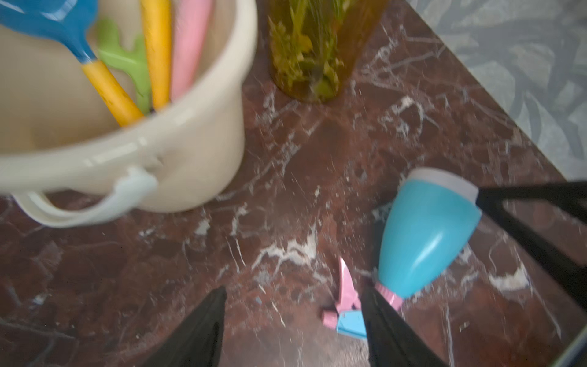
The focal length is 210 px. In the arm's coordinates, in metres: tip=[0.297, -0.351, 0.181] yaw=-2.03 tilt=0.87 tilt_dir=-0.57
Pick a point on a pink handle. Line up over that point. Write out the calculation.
Pink handle: pixel (192, 38)
Spot straight below the gripper: (274, 282)
Error right in the picture ~ -0.086 m
Error up in the picture ~ 0.193 m
Picture right, in the arm's axes = (cos(yaw), sin(yaw)) = (cos(-2.03), sin(-2.03)) = (-0.443, -0.896)
Picture up, in the arm's axes = (-sin(yaw), cos(yaw)) = (0.896, -0.443)
Move = error right * picture right + error up * picture up = -0.086 * (-0.443, -0.896) + 0.193 * (0.896, -0.443) = (0.211, -0.008) m
Target = tip + move = (0.297, -0.351) + (0.211, -0.008) = (0.508, -0.359) m
Length of the move = sqrt(0.211**2 + (-0.008)**2) = 0.211 m
Lined up already (within 0.02 m)? 0.211 >= 0.02, so no
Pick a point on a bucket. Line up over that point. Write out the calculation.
Bucket: pixel (151, 161)
Spot straight below the gripper: (274, 282)
Error right in the picture ~ -0.071 m
Error up in the picture ~ 0.058 m
Picture right, in the arm's axes = (cos(yaw), sin(yaw)) = (cos(-2.03), sin(-2.03)) = (-0.443, -0.896)
Picture up, in the arm's axes = (-sin(yaw), cos(yaw)) = (0.896, -0.443)
Move = error right * picture right + error up * picture up = -0.071 * (-0.443, -0.896) + 0.058 * (0.896, -0.443) = (0.083, 0.038) m
Target = tip + move = (0.297, -0.351) + (0.083, 0.038) = (0.380, -0.313) m
Length of the move = sqrt(0.083**2 + 0.038**2) = 0.091 m
Lined up already (within 0.02 m)? 0.091 >= 0.02, so no
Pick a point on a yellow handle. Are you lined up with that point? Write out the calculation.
Yellow handle: pixel (160, 83)
Spot straight below the gripper: (274, 282)
Error right in the picture ~ -0.129 m
Error up in the picture ~ 0.180 m
Picture right, in the arm's axes = (cos(yaw), sin(yaw)) = (cos(-2.03), sin(-2.03)) = (-0.443, -0.896)
Picture up, in the arm's axes = (-sin(yaw), cos(yaw)) = (0.896, -0.443)
Move = error right * picture right + error up * picture up = -0.129 * (-0.443, -0.896) + 0.180 * (0.896, -0.443) = (0.218, 0.036) m
Target = tip + move = (0.297, -0.351) + (0.218, 0.036) = (0.515, -0.315) m
Length of the move = sqrt(0.218**2 + 0.036**2) = 0.221 m
Lined up (within 0.02 m)? 0.221 >= 0.02, so no
